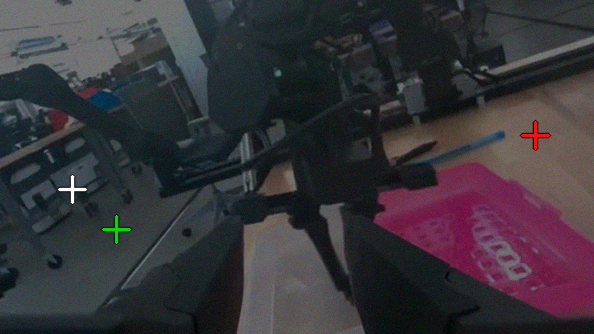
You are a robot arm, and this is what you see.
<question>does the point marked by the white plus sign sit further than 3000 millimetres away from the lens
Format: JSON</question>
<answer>{"estimate": true}</answer>
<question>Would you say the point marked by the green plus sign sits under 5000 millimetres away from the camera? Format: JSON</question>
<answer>{"estimate": true}</answer>
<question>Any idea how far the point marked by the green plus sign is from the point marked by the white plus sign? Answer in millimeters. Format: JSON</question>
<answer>{"estimate_mm": 639}</answer>
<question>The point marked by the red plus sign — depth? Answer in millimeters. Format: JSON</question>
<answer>{"estimate_mm": 538}</answer>
